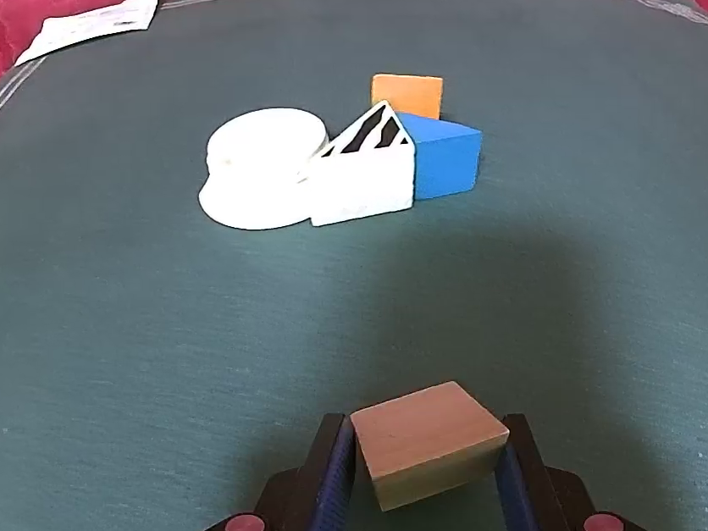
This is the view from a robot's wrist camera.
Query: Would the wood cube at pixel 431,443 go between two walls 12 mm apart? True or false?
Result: False.
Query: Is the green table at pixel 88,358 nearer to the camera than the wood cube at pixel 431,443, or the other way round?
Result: The wood cube.
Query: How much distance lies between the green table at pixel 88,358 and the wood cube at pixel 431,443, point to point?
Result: 5.0 in.
